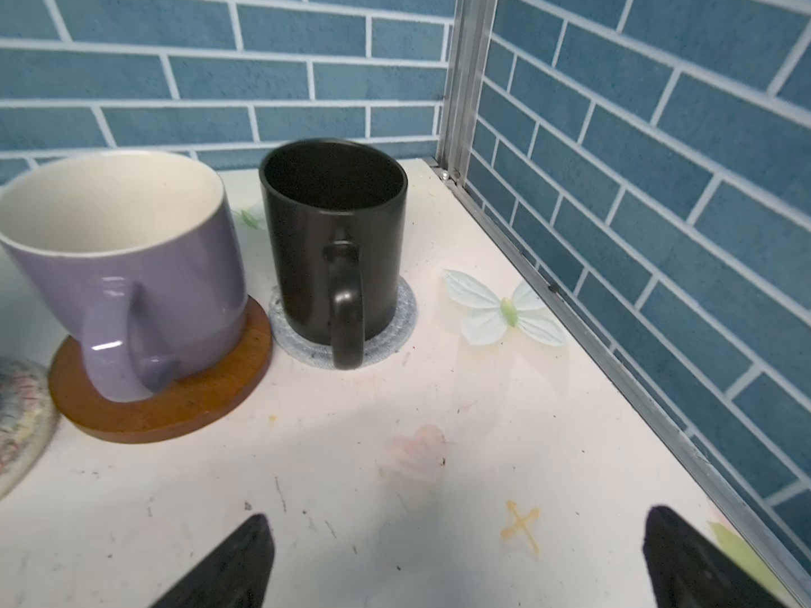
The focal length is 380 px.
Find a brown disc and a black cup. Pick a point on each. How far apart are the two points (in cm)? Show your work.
Brown disc: at (186, 408), depth ≈ 20.6 cm
Black cup: at (331, 239), depth ≈ 20.0 cm
Offset across the image ≈ 11.7 cm
Depth offset = 20.6 - 20.0 = 0.6 cm
Straight-line distance = √(offset across the image² + depth offset²) = √(11.7² + 0.6²) = 11.7 cm
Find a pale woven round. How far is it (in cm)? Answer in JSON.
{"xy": [401, 311], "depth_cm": 29.0}
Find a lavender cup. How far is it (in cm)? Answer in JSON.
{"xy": [140, 263], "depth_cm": 15.9}
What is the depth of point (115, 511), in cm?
17.8
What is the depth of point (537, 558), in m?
0.194
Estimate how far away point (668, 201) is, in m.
0.292
